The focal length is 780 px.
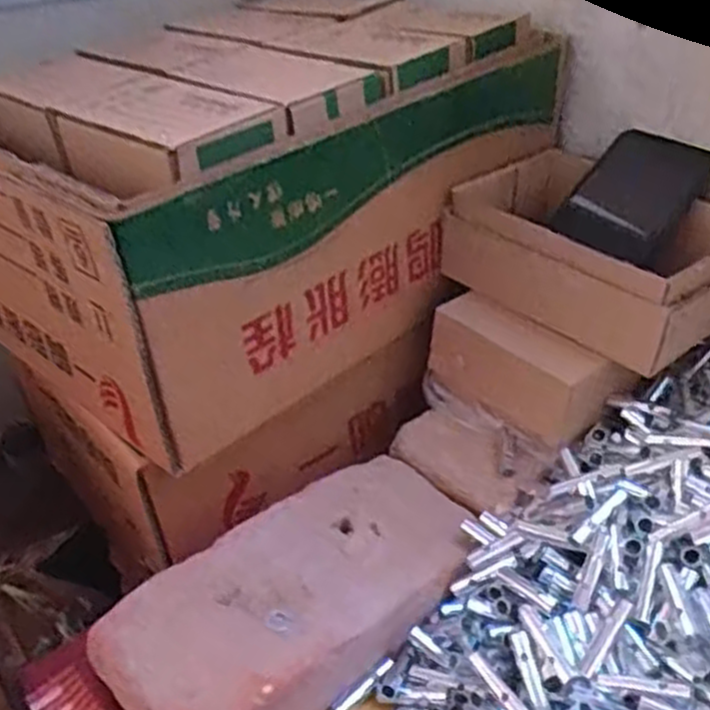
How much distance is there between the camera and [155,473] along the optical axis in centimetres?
49.8

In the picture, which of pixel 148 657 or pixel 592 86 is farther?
pixel 592 86

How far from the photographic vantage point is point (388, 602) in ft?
1.429

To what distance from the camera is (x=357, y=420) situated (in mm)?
614

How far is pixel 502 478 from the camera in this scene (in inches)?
20.43

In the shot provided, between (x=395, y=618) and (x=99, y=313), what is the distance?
0.793 feet

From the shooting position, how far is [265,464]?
571mm

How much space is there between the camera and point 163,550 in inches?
20.96

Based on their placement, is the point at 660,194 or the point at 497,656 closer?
the point at 497,656

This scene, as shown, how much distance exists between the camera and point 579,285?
1.644 ft

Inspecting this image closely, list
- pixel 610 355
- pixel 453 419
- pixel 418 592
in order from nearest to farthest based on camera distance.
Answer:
pixel 418 592
pixel 610 355
pixel 453 419

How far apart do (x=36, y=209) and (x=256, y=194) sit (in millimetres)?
120

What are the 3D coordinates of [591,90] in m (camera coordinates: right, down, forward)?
(0.184, -0.205, 0.623)

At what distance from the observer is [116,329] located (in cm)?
43.6

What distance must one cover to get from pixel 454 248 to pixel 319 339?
129 millimetres

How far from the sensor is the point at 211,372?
470 millimetres

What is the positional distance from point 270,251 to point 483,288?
0.597 feet

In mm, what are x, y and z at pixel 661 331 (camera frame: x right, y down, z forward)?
(186, -14, 475)

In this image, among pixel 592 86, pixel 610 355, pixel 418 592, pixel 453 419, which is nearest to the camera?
pixel 418 592

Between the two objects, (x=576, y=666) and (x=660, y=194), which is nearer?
(x=576, y=666)

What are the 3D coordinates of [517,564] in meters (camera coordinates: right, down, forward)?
(0.094, 0.122, 0.446)

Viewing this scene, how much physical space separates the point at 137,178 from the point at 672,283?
309 mm

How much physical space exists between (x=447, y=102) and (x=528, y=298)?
14.1cm
